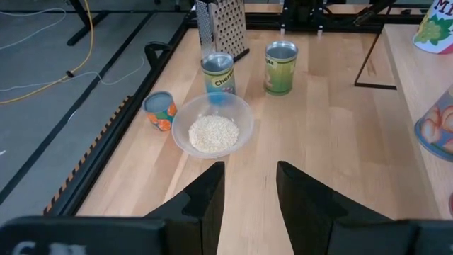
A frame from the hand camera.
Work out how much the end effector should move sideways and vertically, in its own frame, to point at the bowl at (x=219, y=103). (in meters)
Left by 0.031 m and down by 0.058 m
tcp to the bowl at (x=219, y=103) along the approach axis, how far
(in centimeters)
37.9 cm
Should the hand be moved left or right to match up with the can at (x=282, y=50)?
Right
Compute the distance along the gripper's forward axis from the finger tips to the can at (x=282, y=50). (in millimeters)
415 mm
